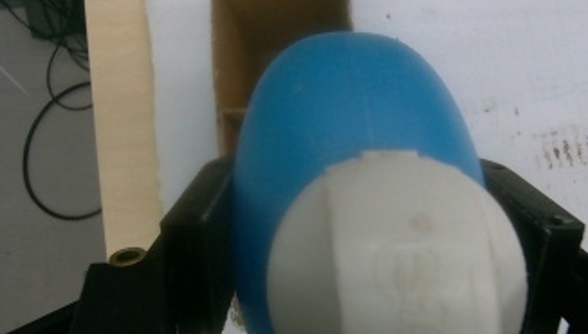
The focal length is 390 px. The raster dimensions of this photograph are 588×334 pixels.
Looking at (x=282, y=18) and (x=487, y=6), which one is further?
(x=487, y=6)

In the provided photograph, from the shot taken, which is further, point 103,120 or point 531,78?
point 103,120

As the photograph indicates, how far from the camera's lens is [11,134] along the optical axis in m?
1.09

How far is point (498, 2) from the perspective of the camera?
0.42 metres

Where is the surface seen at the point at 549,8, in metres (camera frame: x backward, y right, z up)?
(-0.409, 0.278, 0.173)

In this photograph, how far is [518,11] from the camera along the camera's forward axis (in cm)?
41.3

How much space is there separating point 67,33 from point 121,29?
773 millimetres

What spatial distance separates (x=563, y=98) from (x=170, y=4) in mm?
447

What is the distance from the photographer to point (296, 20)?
357mm

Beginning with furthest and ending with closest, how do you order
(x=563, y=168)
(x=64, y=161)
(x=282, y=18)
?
1. (x=64, y=161)
2. (x=563, y=168)
3. (x=282, y=18)

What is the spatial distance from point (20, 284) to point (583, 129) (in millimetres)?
1292

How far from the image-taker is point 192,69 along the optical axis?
44.5cm

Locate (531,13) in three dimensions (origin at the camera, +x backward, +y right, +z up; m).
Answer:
(-0.411, 0.259, 0.167)

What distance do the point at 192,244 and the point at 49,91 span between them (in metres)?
1.22

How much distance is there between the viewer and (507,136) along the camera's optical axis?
40.7 centimetres

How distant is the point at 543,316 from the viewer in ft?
0.24

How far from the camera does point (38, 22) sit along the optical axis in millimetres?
1086

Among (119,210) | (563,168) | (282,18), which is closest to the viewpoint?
(282,18)

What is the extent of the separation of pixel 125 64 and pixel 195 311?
449 millimetres

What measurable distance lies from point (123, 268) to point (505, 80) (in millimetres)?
443

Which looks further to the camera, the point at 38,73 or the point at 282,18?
the point at 38,73

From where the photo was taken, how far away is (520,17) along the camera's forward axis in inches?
16.23

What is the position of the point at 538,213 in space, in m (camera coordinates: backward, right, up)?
(-0.074, 0.048, -0.009)
